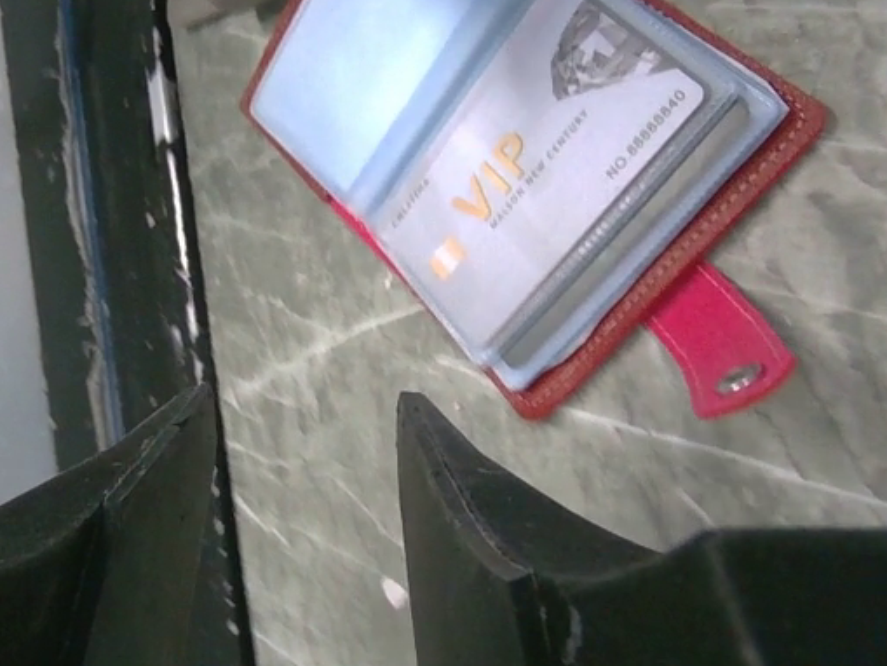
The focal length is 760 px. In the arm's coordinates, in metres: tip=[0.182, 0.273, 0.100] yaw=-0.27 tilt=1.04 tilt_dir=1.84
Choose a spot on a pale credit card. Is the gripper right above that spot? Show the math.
Pale credit card: at (575, 105)
Where the gripper would land: (500, 371)
Gap right in the picture ≈ 0.021 m
Gap up in the picture ≈ 0.069 m
Picture right, in the arm's axes = (cos(yaw), sin(yaw)) = (cos(-0.27), sin(-0.27)) = (0.964, -0.267)
Picture up, in the arm's axes = (-sin(yaw), cos(yaw)) = (0.267, 0.964)
Move = gap right × picture right + gap up × picture up = 0.021 × (0.964, -0.267) + 0.069 × (0.267, 0.964) = (0.039, 0.061) m
Goal = tip + move = (0.182, 0.273) + (0.039, 0.061) = (0.221, 0.334) m
Distance to move = √(0.039² + 0.061²) = 0.072 m
Lined up (within 0.02 m)? 0.072 ≥ 0.02, so no
